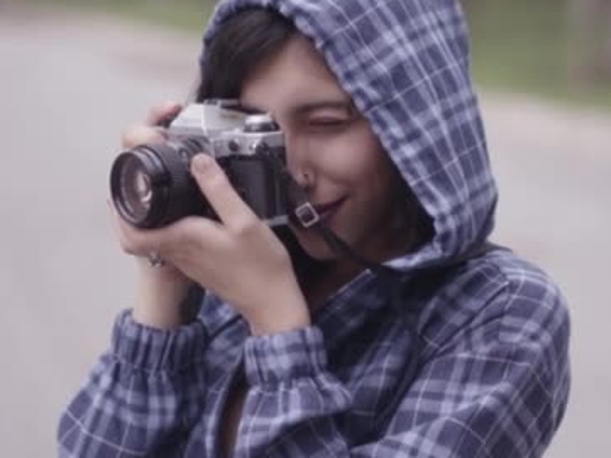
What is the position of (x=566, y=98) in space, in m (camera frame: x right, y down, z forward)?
(2.52, -1.26, 12.14)

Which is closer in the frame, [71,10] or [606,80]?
[606,80]

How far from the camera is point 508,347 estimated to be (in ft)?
4.21

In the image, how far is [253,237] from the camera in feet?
4.28

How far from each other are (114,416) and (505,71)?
13.2m

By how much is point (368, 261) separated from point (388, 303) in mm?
59

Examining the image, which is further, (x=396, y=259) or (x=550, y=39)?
(x=550, y=39)

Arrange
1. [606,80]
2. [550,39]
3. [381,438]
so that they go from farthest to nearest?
[550,39], [606,80], [381,438]

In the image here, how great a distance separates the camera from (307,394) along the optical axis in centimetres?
125

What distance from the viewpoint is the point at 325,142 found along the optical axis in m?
1.34

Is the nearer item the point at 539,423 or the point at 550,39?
the point at 539,423

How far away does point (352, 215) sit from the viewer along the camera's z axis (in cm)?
137

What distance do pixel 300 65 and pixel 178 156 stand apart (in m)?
0.16

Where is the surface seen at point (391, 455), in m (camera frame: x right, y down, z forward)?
(0.09, 0.22, 1.25)

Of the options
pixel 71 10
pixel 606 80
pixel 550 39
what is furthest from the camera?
pixel 71 10

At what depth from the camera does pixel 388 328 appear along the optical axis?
1.38 meters

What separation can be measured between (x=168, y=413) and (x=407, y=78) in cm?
45

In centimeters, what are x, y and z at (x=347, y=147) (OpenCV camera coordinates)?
(4, -9, 134)

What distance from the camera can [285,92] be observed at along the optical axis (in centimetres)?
133

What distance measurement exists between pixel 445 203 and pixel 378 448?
0.27 metres

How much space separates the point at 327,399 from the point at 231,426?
0.16 m

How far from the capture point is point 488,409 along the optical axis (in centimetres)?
125

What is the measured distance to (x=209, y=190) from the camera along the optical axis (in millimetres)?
1298
